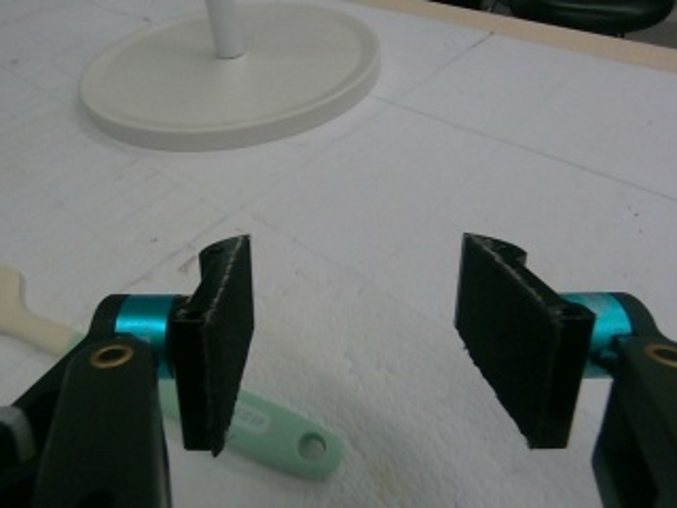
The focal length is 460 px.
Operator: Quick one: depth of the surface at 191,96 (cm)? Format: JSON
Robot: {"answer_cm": 27.1}
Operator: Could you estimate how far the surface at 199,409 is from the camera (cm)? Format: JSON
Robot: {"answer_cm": 7.1}
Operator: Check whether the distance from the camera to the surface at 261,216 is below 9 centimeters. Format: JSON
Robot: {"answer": false}
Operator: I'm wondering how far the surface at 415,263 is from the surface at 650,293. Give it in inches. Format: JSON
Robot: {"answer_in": 3.3}
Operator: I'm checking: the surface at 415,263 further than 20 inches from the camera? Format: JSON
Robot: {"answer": false}
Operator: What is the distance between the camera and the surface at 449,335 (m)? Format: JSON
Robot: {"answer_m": 0.163}
